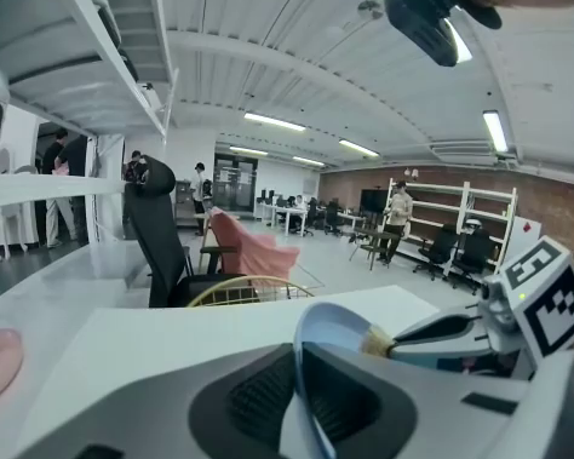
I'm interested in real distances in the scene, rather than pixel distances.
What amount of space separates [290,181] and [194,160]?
280.6cm

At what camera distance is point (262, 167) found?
553.2 cm

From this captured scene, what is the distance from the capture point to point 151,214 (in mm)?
720

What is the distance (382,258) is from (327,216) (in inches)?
98.82

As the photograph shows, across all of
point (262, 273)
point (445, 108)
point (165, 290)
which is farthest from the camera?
point (445, 108)

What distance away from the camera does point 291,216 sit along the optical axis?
5470mm

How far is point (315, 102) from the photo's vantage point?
3.074m

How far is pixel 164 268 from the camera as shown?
0.700 meters

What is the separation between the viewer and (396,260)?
3683mm

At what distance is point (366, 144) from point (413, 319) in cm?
536.8

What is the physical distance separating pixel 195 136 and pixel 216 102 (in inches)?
51.94

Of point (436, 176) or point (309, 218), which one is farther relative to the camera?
point (309, 218)

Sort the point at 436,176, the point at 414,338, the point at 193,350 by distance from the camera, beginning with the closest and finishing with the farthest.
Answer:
the point at 414,338, the point at 193,350, the point at 436,176

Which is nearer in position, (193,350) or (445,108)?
(193,350)

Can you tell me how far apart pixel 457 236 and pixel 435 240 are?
1.470ft

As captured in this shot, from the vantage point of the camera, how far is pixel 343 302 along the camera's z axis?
1.319 ft

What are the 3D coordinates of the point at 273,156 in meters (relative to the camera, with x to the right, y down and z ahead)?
(-0.436, -2.238, 5.537)

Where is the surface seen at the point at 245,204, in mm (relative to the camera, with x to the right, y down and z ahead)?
(-1301, -805, 5702)

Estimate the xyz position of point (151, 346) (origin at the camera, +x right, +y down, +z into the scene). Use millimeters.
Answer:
(-212, 172, 212)

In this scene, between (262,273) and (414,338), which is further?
(262,273)

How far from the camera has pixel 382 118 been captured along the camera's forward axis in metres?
2.800

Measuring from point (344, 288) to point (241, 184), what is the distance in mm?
4490

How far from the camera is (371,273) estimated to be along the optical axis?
2829 mm
